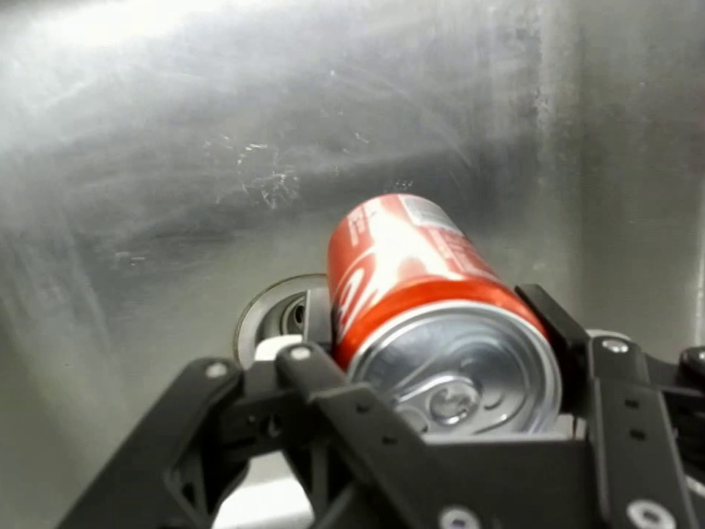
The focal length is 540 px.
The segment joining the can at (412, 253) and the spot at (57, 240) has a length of 25.6 cm.
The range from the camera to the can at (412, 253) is 15.2 cm.
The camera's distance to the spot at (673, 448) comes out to 9.0 cm.
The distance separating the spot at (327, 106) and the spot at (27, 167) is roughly 17.5 cm.
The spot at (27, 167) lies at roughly 29.9 cm from the camera.
